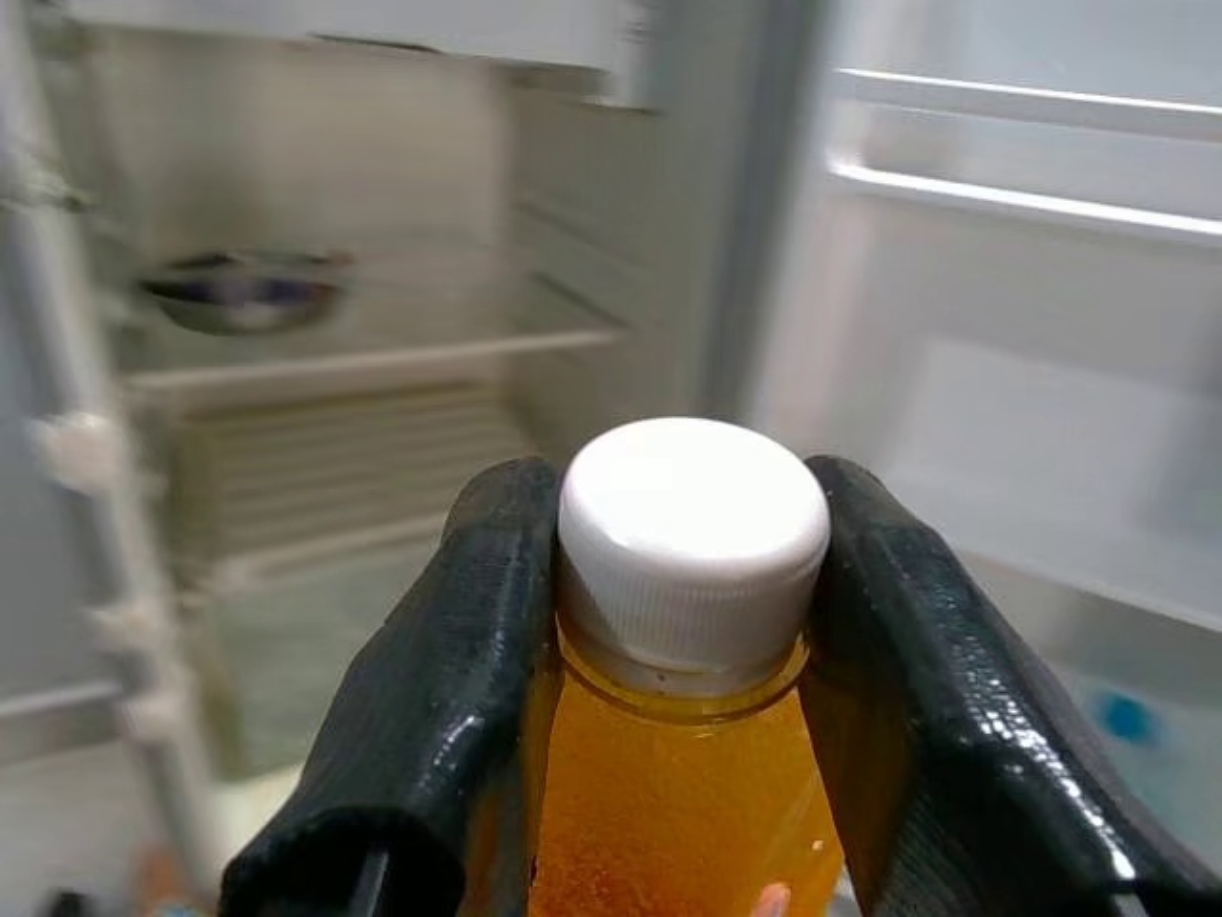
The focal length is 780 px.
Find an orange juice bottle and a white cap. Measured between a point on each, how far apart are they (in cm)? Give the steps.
Orange juice bottle: pixel (684, 803), depth ~ 8.7 cm
White cap: pixel (694, 520), depth ~ 7.5 cm
Difference across the image ~ 3.3 cm
Depth difference = 8.7 - 7.5 = 1.2 cm
Straight-line distance = sqrt(difference across the image**2 + depth difference**2) = sqrt(3.3**2 + 1.2**2) = 3.5 cm
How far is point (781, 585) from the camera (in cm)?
7.3
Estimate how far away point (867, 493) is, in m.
0.082
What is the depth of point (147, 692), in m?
0.564
